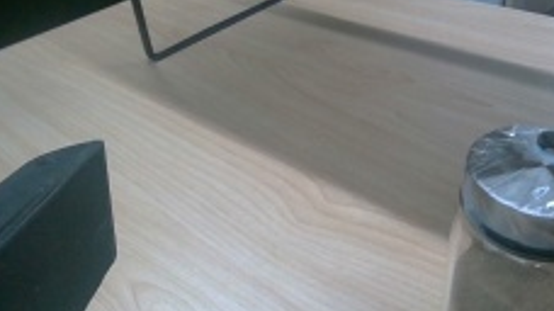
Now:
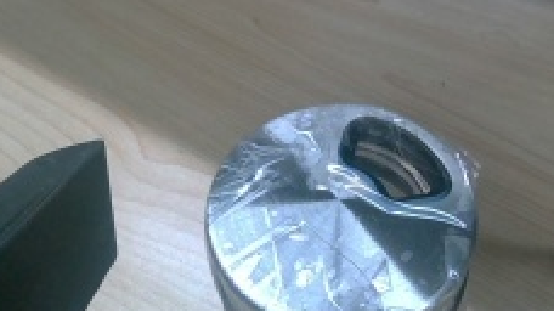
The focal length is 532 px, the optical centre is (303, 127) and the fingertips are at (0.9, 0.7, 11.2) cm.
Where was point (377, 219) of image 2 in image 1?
out of view
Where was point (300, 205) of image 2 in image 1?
[519, 170]
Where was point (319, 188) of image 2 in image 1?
[532, 159]
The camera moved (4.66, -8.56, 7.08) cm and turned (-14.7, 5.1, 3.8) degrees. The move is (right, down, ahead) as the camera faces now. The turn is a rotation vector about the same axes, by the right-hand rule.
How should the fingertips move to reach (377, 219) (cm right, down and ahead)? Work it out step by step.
Match in image 1: out of view, so can't triangulate
Estimated depth ≈ 14.5 cm
Right of the camera = (x − centre x) × depth / focal length = (377 − 303) × 14.5 / 532 = 2.0 cm
Down from the camera = (y − centre y) × depth / focal length = (219 − 127) × 14.5 / 532 = 2.5 cm
Offset = (right, down, depth) − fingertips = (2.0, 2.5, 14.5) − (0.9, 0.7, 11.2) = (1.1, 1.8, 3.3) cm
Would closing now pinch that exact spot? no
